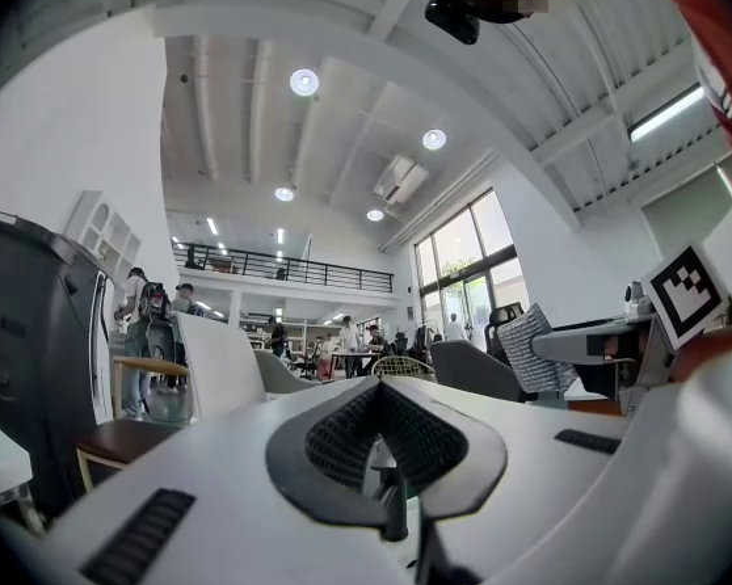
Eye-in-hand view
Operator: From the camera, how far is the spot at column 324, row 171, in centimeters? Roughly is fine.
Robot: 428 centimeters
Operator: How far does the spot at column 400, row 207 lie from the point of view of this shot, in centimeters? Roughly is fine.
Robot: 510 centimeters
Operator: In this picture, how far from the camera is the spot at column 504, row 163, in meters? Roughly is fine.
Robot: 3.06 meters
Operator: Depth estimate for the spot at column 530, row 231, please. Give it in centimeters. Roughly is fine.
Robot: 282 centimeters
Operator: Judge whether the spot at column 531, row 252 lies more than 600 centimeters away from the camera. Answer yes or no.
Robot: no
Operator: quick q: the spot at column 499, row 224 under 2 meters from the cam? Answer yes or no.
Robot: no
